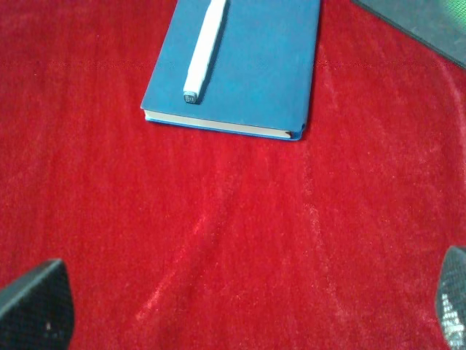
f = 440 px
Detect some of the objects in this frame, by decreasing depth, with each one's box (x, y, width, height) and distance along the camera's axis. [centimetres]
1. dark gray mat: [353, 0, 113, 68]; 49.5 cm
2. blue notebook: [141, 0, 179, 140]; 44.0 cm
3. white marker pen: [183, 0, 43, 104]; 43.0 cm

